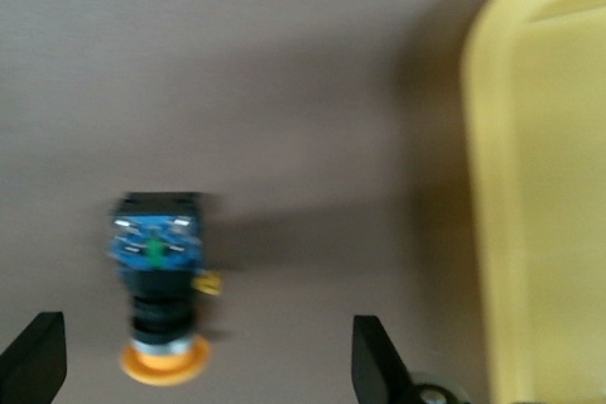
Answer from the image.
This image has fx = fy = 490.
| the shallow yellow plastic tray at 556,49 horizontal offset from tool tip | 5.5 inches right |
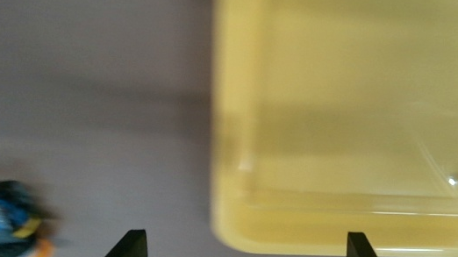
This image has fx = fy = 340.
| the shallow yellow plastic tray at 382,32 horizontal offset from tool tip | 3.1 inches right |
